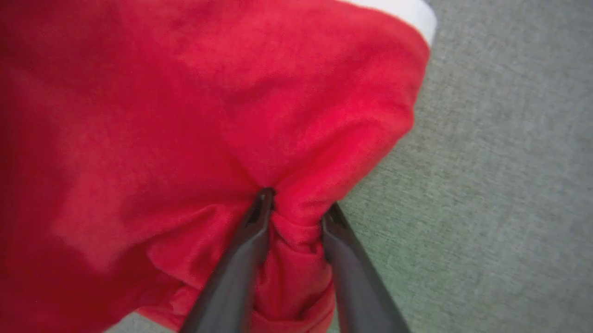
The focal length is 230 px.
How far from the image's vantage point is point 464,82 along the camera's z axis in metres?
0.098

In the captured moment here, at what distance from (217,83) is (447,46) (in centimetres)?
9.9

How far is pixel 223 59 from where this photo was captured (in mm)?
88

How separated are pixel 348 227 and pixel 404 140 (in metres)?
0.048

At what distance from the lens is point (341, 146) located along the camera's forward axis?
81mm

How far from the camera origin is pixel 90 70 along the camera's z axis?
8.8 cm

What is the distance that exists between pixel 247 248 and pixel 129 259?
59 mm

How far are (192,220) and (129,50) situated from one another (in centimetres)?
7.4

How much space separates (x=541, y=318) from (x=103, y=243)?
0.664 feet

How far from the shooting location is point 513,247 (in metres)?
0.100

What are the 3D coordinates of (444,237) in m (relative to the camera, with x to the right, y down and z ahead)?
(0.066, 0.032, 0.100)

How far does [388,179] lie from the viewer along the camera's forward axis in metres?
0.099

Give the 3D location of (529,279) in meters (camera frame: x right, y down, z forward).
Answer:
(0.110, 0.054, 0.101)

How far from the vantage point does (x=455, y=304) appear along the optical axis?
0.336 feet

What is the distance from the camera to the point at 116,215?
0.089m

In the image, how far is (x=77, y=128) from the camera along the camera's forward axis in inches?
3.47

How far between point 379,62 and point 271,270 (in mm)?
87

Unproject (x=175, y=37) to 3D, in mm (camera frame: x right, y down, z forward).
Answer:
(-47, -51, 89)
